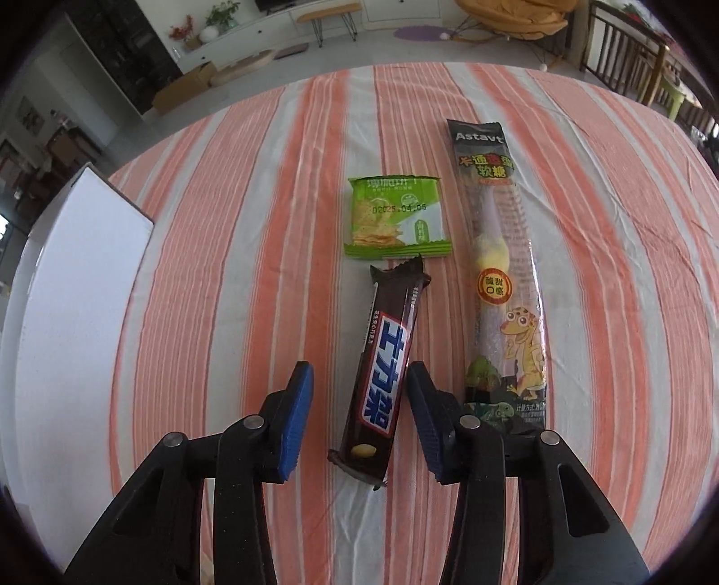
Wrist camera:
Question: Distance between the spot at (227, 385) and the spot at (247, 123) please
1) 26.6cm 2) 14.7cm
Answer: 1

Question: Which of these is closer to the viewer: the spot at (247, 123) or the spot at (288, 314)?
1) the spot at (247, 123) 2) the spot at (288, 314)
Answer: 2

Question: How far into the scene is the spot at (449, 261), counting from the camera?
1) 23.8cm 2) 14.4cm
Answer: 2

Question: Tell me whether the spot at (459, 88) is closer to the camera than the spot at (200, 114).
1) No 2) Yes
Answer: 2

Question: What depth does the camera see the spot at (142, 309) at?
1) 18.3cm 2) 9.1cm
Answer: 1

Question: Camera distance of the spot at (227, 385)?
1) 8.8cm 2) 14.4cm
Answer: 2

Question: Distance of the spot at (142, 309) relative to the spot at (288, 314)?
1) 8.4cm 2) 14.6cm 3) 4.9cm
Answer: 2

